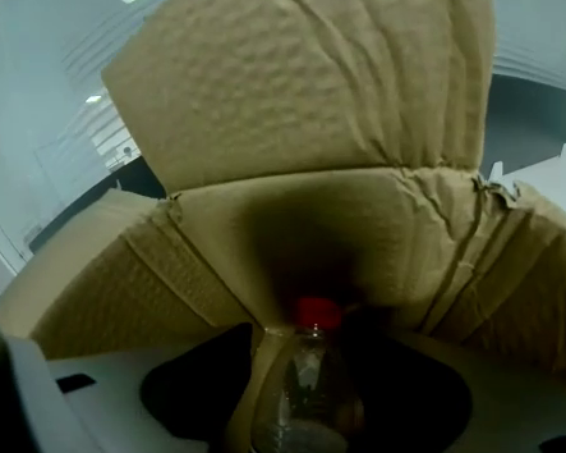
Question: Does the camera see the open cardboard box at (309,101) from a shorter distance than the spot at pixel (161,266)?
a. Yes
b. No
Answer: a

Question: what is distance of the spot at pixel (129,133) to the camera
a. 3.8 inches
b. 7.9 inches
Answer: a

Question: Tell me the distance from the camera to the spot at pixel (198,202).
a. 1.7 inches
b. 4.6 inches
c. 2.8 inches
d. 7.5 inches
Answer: b

